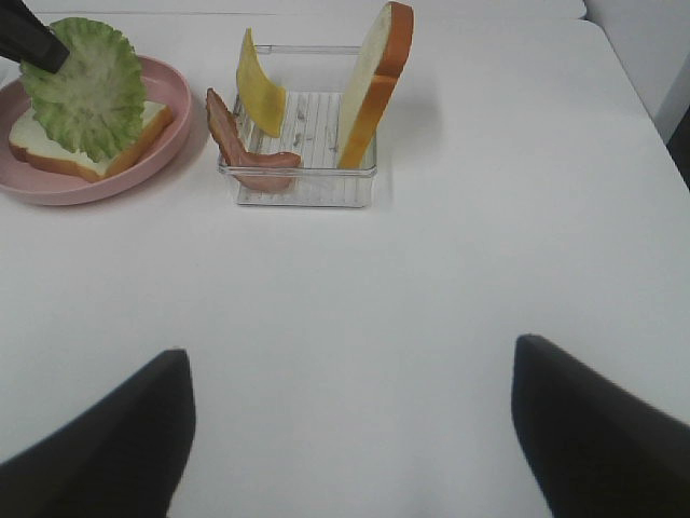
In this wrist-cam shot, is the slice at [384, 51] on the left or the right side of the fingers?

Right

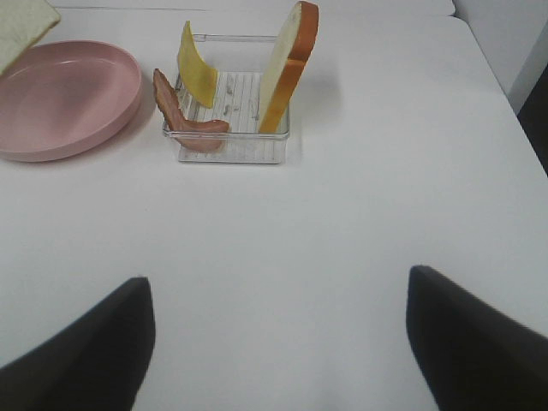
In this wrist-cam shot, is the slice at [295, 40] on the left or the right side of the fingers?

Right

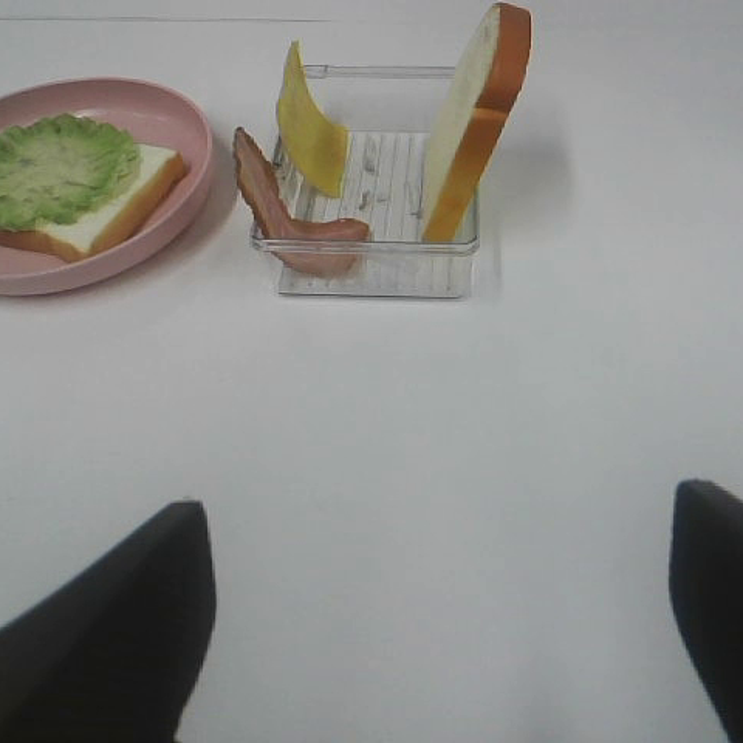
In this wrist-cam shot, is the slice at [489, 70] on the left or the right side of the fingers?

Right

